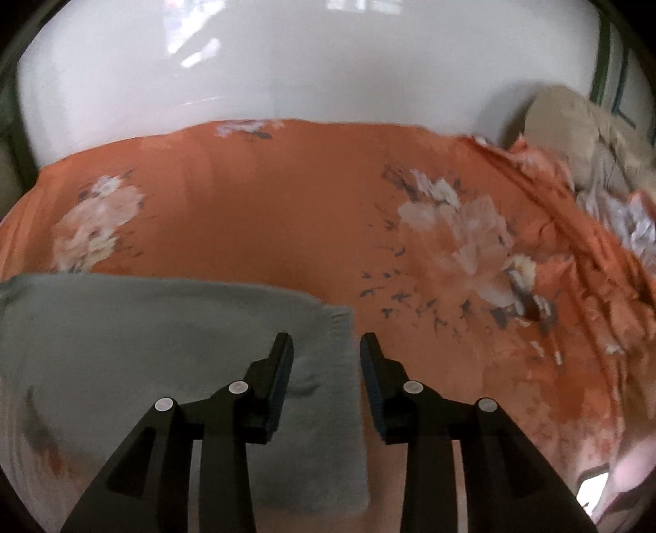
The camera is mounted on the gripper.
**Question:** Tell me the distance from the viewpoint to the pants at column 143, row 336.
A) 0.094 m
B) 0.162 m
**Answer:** B

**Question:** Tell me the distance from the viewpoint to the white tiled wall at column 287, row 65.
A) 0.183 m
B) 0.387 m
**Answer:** B

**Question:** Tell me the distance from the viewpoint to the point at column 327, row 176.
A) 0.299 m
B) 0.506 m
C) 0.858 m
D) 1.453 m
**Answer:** A

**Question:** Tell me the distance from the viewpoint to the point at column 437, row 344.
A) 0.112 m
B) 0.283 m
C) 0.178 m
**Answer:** C

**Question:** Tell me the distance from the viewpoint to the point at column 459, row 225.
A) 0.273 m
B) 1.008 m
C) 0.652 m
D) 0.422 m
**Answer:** A

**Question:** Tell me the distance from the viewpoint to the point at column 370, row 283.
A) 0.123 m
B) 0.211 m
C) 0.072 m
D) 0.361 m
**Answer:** B

